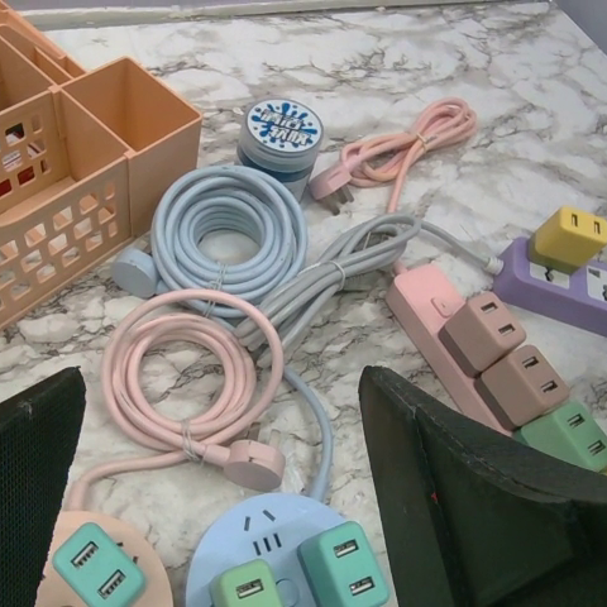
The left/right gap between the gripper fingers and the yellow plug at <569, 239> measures 0.253 m right.
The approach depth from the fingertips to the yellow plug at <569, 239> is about 0.223 m.
